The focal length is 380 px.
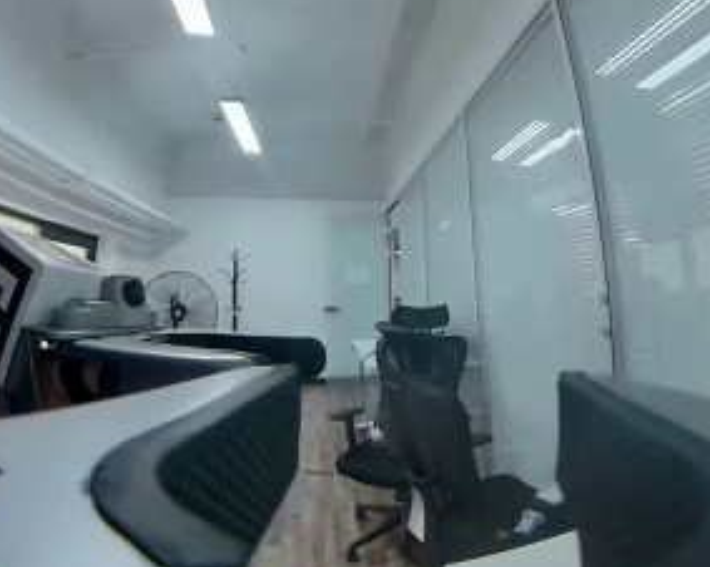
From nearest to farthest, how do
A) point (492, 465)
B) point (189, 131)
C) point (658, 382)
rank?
point (658, 382)
point (492, 465)
point (189, 131)

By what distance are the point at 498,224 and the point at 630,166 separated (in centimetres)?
96.0

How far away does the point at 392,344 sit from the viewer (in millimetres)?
1204

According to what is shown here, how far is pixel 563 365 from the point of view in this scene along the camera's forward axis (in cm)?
135.8

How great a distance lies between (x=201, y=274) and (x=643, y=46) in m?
5.063

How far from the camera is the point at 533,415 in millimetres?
1610

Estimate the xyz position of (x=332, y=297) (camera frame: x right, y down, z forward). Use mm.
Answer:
(-283, 176, 4875)

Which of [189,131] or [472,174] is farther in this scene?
[189,131]

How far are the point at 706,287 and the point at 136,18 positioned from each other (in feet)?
12.638

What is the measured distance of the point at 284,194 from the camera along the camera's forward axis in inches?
193.45

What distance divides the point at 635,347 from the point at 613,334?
0.097m

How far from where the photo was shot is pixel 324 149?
490.9 centimetres

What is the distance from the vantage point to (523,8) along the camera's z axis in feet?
4.262

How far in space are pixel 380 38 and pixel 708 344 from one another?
3326mm

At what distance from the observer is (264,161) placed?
490.8cm

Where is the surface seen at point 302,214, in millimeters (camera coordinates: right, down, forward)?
(-696, -877, 4912)

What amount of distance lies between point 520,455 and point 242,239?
13.527 ft

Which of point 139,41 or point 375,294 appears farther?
point 375,294

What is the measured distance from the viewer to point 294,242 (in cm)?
490.1

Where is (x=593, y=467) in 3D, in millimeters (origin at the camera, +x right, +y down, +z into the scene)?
(48, 42, 71)

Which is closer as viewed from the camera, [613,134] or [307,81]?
[613,134]

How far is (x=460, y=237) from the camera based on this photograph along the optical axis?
244.8cm

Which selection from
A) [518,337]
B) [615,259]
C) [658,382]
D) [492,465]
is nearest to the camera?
[658,382]
